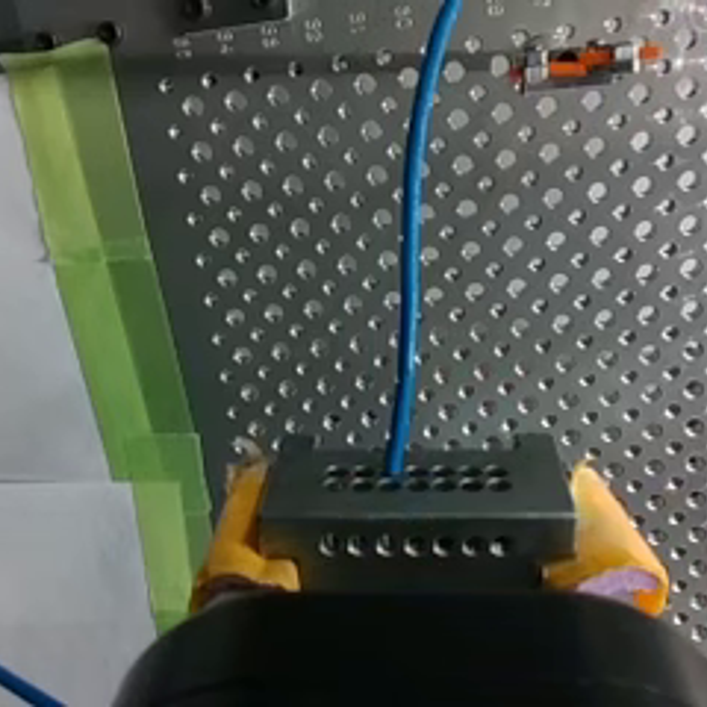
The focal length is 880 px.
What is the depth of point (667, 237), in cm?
41.1
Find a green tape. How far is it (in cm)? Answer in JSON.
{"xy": [66, 98], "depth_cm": 41.2}
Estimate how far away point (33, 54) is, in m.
0.405
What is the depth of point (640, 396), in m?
0.439
